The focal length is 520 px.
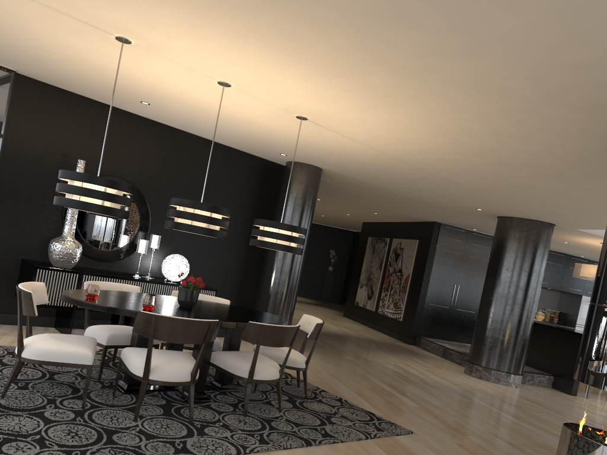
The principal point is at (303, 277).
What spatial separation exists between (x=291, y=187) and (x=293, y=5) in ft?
15.4

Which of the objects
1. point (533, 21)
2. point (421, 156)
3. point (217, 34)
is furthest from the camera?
point (421, 156)

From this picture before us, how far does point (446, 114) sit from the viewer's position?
13.7 ft

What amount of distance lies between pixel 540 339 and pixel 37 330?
329 inches

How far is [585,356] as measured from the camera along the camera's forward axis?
3885 millimetres

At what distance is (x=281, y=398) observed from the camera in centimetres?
507

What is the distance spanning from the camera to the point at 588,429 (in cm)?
404

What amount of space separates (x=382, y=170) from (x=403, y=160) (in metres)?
0.89

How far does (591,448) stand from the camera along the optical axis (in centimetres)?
370

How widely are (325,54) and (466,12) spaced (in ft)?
3.61

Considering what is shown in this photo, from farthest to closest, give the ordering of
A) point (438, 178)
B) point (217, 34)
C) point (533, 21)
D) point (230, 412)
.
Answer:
point (438, 178)
point (230, 412)
point (217, 34)
point (533, 21)

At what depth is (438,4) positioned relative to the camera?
2555 millimetres

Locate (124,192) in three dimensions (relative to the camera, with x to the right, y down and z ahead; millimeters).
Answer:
(-1438, -680, 4197)

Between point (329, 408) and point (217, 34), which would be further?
point (329, 408)

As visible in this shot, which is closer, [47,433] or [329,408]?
[47,433]

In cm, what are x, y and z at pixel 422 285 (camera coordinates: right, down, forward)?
(259, 17, 1135)

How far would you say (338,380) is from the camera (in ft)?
21.3

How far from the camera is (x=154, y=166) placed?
6726mm

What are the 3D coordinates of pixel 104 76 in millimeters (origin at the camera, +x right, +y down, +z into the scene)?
(-1917, -1943, 5043)

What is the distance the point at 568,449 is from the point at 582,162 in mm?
2526

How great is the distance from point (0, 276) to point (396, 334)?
8348 mm

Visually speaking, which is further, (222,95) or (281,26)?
(222,95)

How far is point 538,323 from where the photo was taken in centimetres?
985
